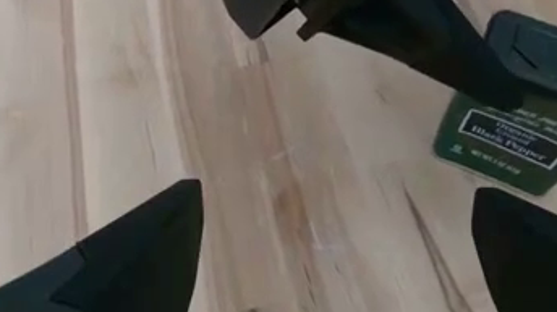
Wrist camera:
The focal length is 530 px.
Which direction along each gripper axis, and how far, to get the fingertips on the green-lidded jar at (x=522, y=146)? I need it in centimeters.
8.6cm to the right; 3.3cm down; 10.7cm forward
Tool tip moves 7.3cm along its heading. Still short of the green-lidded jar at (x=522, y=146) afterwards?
yes
